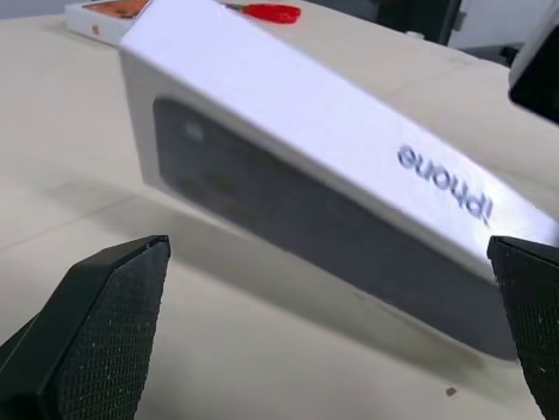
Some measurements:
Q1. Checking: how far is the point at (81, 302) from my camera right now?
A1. About 6.8 cm.

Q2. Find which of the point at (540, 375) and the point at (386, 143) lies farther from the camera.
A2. The point at (386, 143).

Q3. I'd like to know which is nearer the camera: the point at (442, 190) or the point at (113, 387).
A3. The point at (113, 387).

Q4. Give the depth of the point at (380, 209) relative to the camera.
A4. About 14.6 cm.

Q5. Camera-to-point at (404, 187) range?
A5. About 14.6 cm.

